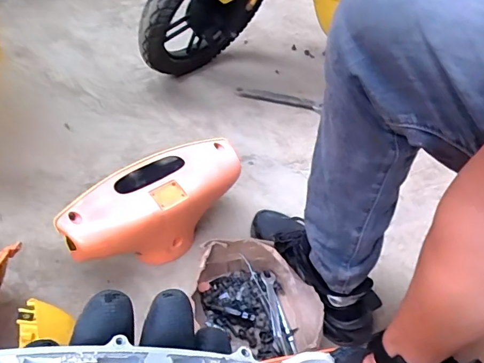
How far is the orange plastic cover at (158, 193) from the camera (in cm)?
70.7
